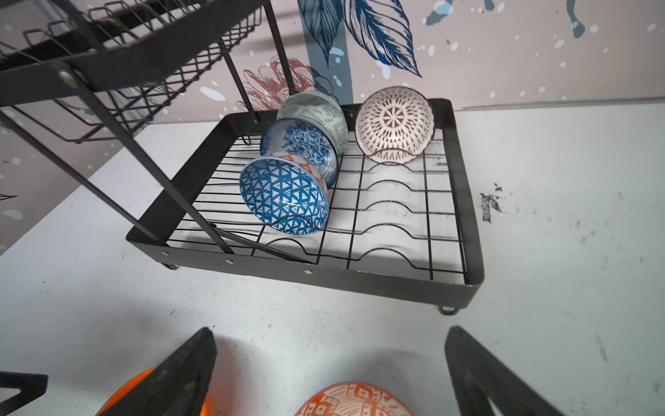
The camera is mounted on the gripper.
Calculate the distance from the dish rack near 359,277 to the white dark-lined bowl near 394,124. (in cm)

~26.1 cm

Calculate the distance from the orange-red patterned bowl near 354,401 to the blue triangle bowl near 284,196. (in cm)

~21.7 cm

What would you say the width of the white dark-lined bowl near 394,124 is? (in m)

I'd say 0.114 m.

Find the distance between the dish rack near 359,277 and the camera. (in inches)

8.6 in.

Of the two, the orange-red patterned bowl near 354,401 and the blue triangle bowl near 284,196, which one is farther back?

Probably the blue triangle bowl.

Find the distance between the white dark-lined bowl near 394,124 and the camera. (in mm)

Looks like 383 mm.

